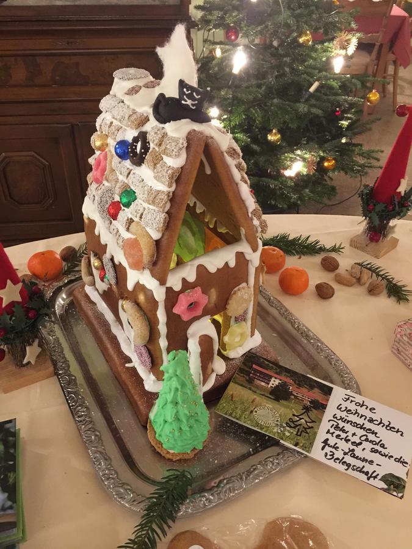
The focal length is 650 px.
Input: From this vantage point, how far off is the green pine sprig @ 301,245? (Unit: cm) Reply in plain English.
Output: Looking through the camera, the green pine sprig @ 301,245 is about 98.6 cm away.
Input: distance from camera to the postcard with building photo @ 276,401? (Unit: cm) Reply in plain English.
Output: The estimated depth of the postcard with building photo @ 276,401 from the camera is 73.4 cm.
Input: Report the depth value at the silver serving tray @ 129,436. (Unit: cm) Reply in plain English.
Output: In this image, the depth of the silver serving tray @ 129,436 is roughly 71.1 cm.
